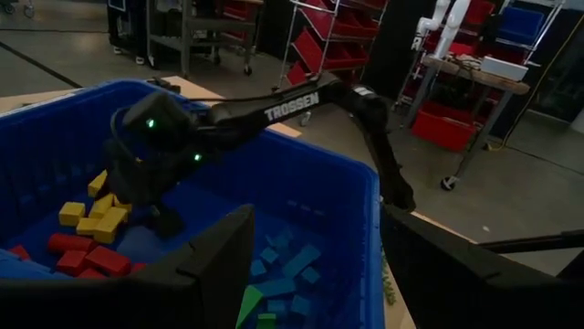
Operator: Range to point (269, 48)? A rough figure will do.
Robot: 476 centimeters
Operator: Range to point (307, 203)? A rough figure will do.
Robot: 64 centimeters
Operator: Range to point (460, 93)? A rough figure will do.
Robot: 269 centimeters
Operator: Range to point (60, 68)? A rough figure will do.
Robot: 282 centimeters
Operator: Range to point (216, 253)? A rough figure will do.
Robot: 7 centimeters
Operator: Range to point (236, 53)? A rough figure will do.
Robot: 463 centimeters
